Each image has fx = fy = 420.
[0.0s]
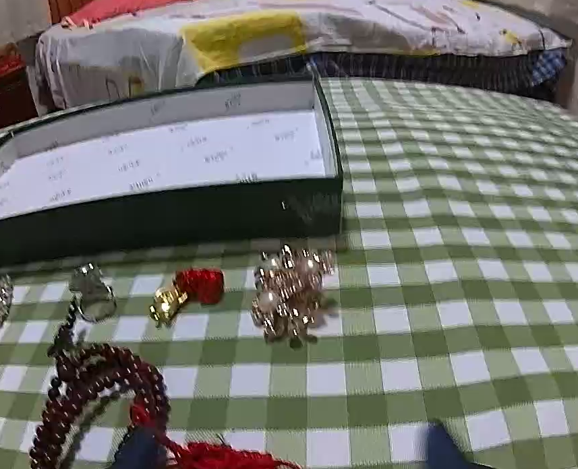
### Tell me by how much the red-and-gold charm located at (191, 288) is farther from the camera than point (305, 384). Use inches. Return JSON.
{"estimate_in": 1.5}

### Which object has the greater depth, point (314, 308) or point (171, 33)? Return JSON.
{"estimate": "point (171, 33)"}

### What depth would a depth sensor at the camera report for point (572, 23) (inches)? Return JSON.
{"estimate_in": 44.4}

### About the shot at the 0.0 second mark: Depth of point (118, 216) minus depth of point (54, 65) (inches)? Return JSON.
{"estimate_in": -54.5}

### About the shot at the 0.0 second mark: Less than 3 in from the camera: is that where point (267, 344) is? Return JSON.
{"estimate": false}

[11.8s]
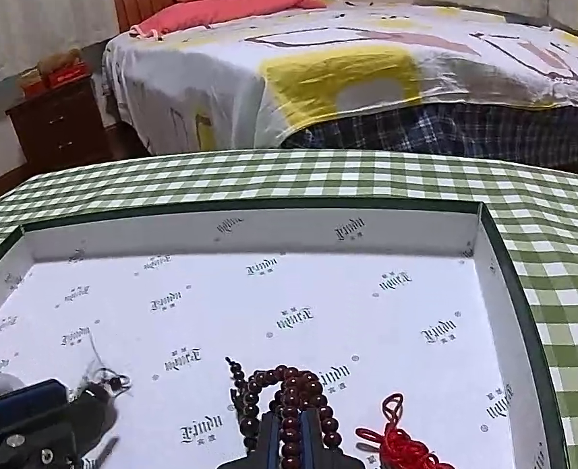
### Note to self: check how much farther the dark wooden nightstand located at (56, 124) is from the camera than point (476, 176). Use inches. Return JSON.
{"estimate_in": 57.1}

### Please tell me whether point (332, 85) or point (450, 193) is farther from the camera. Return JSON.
{"estimate": "point (332, 85)"}

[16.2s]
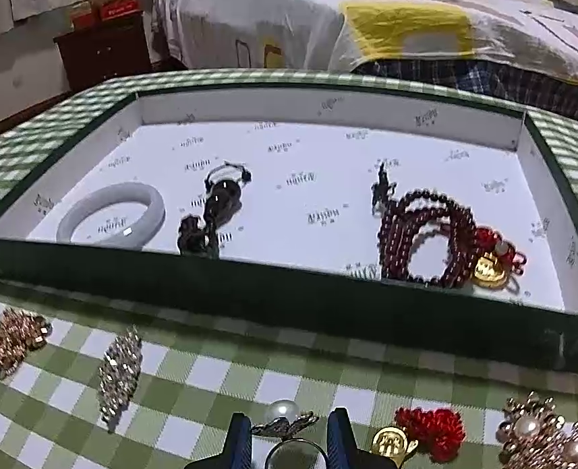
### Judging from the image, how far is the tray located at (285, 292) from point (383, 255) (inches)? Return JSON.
{"estimate_in": 2.3}

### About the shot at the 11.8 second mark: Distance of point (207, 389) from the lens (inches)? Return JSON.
{"estimate_in": 6.8}

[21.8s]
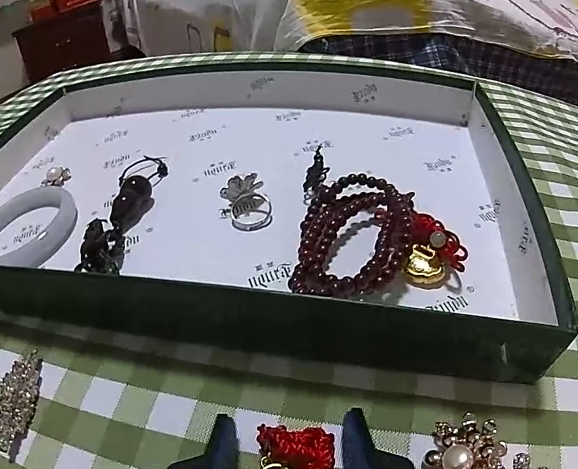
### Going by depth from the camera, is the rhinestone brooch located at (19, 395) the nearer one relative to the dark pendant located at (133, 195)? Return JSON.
{"estimate": true}

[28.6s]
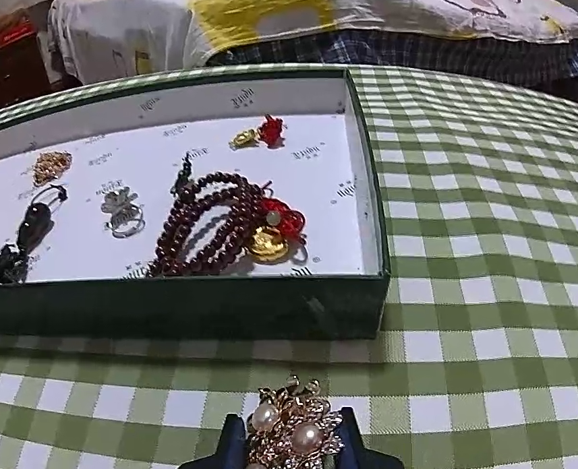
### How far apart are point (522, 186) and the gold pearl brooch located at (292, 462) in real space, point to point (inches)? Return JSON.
{"estimate_in": 8.5}

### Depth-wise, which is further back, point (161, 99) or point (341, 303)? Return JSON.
{"estimate": "point (161, 99)"}

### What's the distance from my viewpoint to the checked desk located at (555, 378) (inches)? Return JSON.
{"estimate_in": 5.1}

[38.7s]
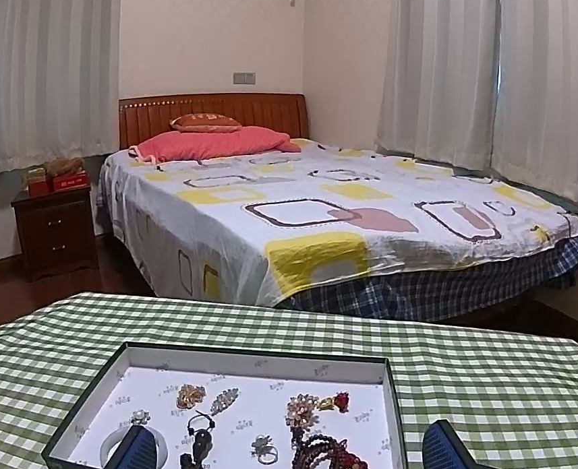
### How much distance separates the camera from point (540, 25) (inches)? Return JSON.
{"estimate_in": 54.2}

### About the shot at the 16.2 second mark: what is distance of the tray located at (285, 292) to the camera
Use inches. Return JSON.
{"estimate_in": 6.0}

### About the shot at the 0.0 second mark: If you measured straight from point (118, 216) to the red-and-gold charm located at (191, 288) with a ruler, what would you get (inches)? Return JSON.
{"estimate_in": 2.4}

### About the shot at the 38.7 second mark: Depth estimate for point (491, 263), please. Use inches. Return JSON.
{"estimate_in": 40.7}

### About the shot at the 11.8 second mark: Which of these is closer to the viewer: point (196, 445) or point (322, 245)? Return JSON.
{"estimate": "point (196, 445)"}

